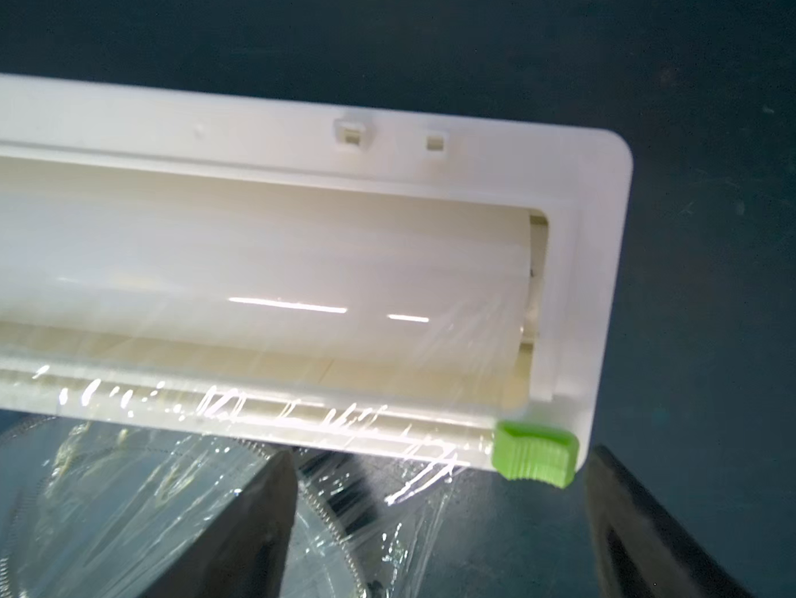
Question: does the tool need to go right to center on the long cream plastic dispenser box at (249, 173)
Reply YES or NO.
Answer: NO

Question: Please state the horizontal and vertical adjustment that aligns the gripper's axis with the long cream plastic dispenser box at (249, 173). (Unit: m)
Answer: 0.055 to the left and 0.062 up

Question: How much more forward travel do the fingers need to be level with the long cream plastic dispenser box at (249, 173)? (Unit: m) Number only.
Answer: 0.045

